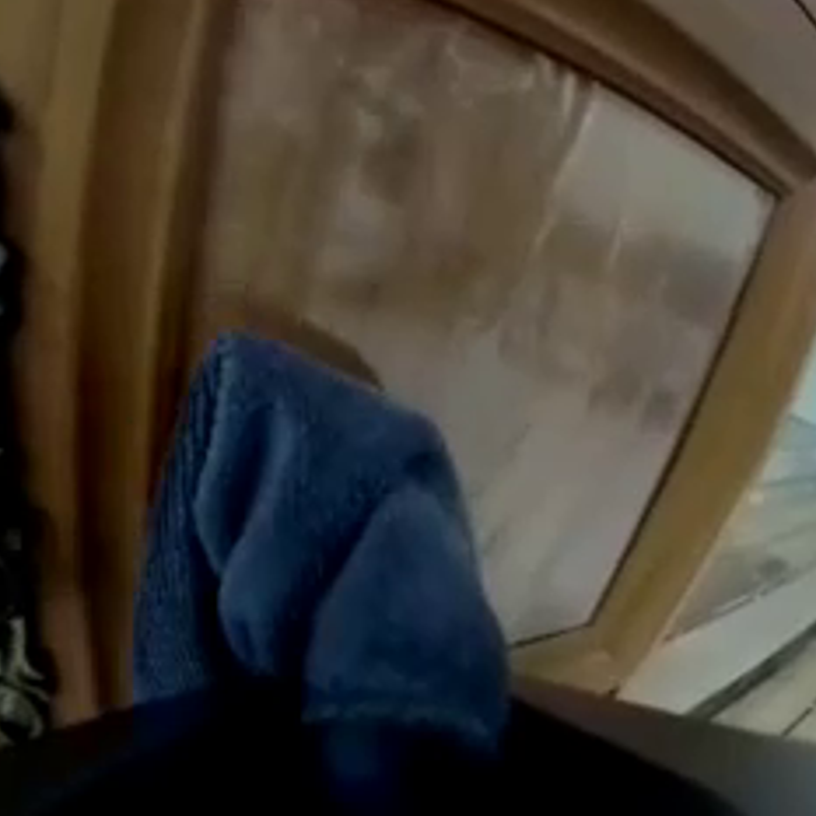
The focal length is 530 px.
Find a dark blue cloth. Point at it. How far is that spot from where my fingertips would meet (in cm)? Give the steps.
Where the fingertips would meet: at (399, 664), depth ≈ 11.0 cm
Dark blue cloth: at (306, 527), depth ≈ 8.0 cm
Ahead = object depth - fingertip depth = 8.0 - 11.0 = -3.0 cm
Right of the fingertips ≈ -1.7 cm
Down from the fingertips ≈ -3.7 cm
Straight-line distance = √(ahead² + right² + down²) = √((-3.0)² + (-1.7)² + (-3.7)²) = 5.1 cm
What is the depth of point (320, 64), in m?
0.078
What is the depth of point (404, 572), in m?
0.077
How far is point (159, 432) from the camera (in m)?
0.093
